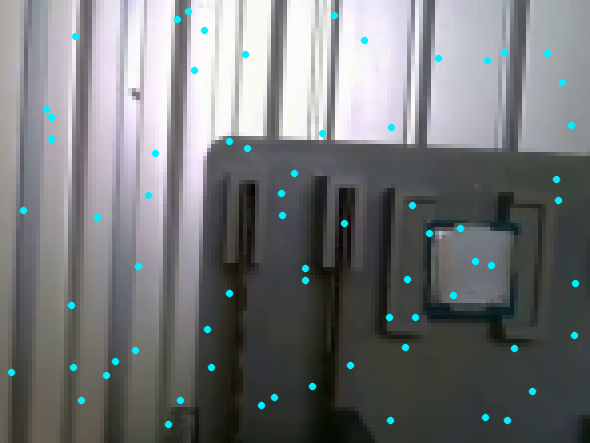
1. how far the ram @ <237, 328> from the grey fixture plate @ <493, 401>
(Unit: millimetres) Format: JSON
{"result_mm": 109}
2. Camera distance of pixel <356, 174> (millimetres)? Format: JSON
{"result_mm": 241}
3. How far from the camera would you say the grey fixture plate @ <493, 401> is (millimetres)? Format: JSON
{"result_mm": 251}
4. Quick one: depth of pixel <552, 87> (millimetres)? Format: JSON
{"result_mm": 260}
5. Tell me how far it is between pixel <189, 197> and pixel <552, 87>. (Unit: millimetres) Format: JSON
{"result_mm": 157}
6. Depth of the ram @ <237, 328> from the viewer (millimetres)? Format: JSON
{"result_mm": 235}
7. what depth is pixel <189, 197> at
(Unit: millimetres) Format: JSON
{"result_mm": 241}
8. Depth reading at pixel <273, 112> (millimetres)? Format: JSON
{"result_mm": 246}
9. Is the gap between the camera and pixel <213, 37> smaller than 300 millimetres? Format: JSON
{"result": true}
